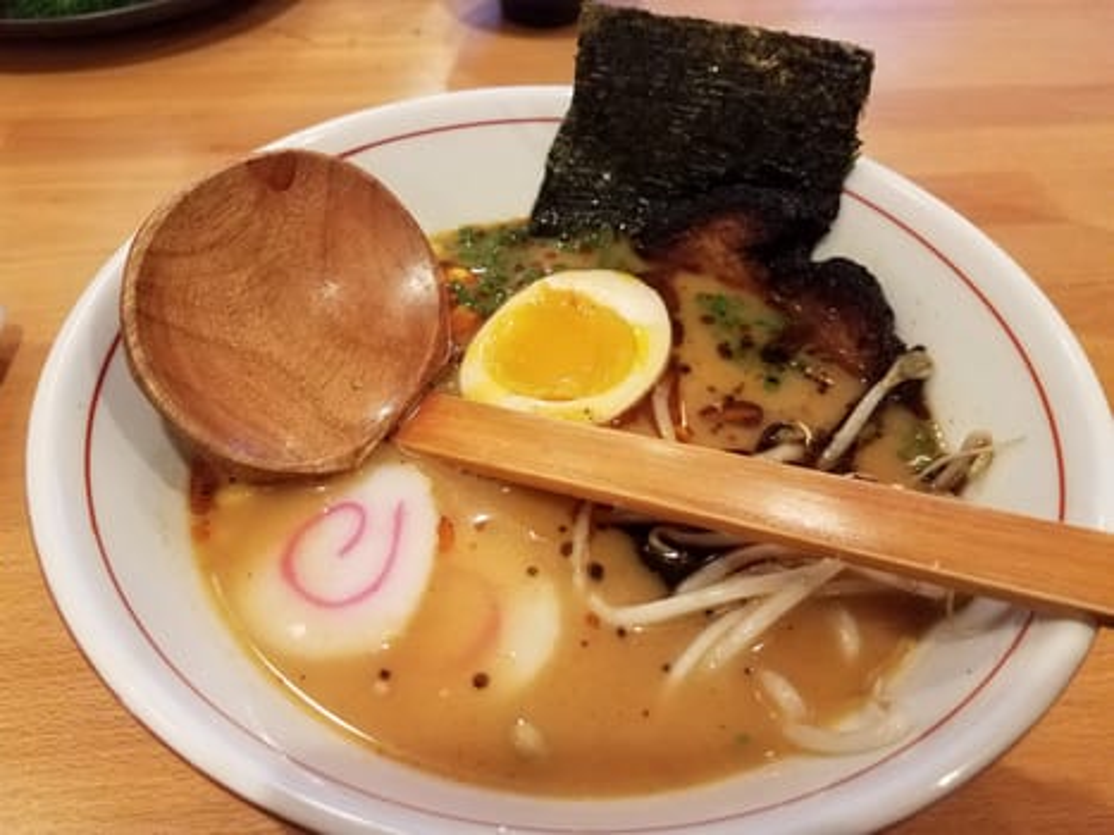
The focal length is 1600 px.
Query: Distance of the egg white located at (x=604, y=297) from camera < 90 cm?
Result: Yes.
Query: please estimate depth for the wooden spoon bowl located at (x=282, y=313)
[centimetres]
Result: 33.9 cm.
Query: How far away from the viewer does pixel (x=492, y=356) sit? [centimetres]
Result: 36.6 cm.
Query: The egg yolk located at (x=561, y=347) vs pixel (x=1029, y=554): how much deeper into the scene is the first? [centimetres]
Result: 8.8 cm.
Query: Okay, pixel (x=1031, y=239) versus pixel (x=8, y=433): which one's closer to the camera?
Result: Pixel (x=8, y=433).
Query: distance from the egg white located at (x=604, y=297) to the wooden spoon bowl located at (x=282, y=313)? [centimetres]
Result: 8.0 cm.
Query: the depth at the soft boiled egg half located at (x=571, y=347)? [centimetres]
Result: 37.1 cm.
